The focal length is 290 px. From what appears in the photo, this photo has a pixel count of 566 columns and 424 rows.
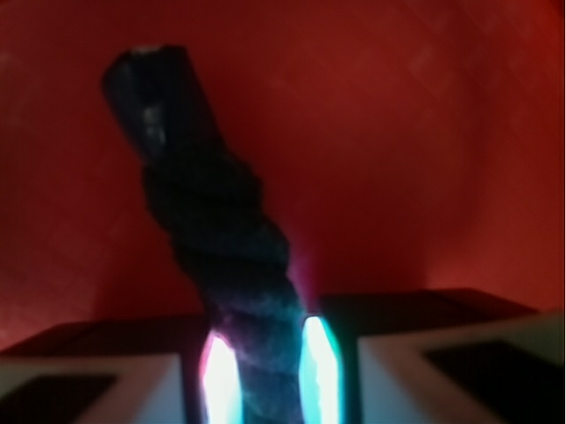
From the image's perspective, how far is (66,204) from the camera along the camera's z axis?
6.6 centimetres

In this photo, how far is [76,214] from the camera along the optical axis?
0.218ft
